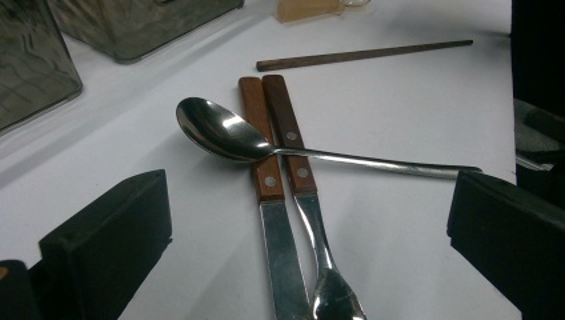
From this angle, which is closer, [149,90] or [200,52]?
[149,90]

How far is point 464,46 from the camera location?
0.31 metres

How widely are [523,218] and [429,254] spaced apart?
0.296 feet

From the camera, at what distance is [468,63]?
287mm

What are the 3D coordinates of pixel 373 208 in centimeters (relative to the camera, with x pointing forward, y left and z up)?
(15.9, -5.0, -2.7)

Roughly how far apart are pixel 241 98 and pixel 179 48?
0.268 ft

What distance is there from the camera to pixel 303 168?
15.5cm

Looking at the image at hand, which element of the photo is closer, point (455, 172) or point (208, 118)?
point (208, 118)

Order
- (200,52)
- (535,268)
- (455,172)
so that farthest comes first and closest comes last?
(200,52)
(455,172)
(535,268)

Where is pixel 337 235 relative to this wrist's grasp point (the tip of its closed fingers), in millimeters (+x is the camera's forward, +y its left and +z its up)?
(31, -18, -30)

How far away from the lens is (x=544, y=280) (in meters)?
0.06

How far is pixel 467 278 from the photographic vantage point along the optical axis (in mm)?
141

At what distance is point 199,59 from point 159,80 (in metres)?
0.04

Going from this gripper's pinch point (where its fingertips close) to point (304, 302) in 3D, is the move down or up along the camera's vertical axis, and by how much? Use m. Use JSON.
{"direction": "down", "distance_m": 0.050}

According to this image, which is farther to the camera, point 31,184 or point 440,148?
point 440,148

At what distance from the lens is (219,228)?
0.14m

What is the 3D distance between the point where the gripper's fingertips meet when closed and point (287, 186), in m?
0.04

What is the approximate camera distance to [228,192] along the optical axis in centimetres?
15.1

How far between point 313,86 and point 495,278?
0.579ft

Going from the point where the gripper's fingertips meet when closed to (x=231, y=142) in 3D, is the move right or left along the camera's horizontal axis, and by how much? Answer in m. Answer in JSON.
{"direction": "left", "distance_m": 0.035}

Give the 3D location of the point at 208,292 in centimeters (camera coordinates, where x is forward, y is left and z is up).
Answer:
(11.9, 3.1, -5.5)

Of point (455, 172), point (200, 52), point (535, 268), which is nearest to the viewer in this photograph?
point (535, 268)

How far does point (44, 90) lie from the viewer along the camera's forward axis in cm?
16.0

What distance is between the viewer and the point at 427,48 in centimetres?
28.9

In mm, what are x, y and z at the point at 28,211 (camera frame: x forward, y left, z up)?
(130, 115, -23)

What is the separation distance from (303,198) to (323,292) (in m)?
0.04

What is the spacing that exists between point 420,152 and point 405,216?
0.183 ft
